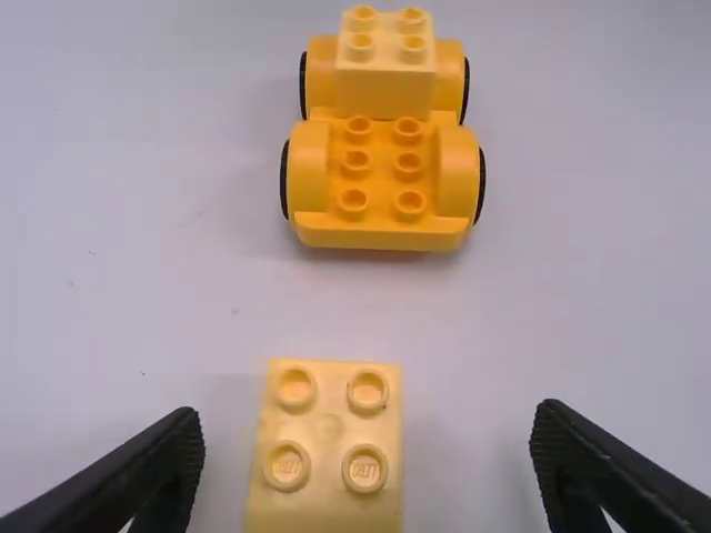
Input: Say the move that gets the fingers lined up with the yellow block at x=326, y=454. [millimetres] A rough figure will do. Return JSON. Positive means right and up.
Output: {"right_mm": -9, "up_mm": -2}
